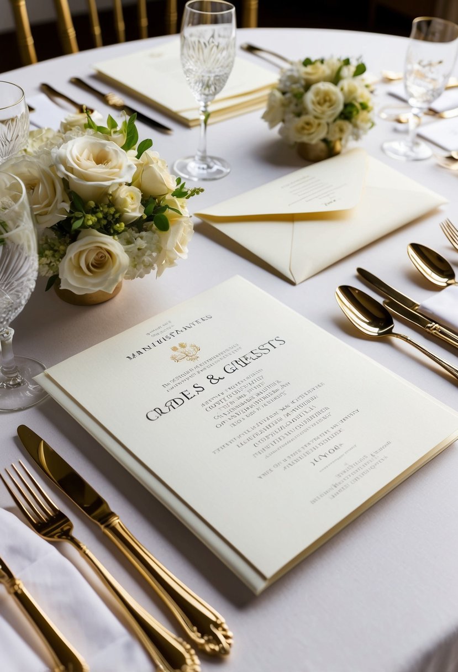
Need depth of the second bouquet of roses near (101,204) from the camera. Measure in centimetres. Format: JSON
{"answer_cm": 77.6}
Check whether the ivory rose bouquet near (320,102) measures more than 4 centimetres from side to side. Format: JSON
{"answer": true}
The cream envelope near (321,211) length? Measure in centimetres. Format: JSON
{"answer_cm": 22.7}
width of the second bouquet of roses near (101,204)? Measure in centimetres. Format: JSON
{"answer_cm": 14.4}
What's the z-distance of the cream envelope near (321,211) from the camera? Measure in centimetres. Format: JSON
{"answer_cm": 93.9}
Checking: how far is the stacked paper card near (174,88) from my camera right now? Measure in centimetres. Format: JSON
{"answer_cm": 115.6}
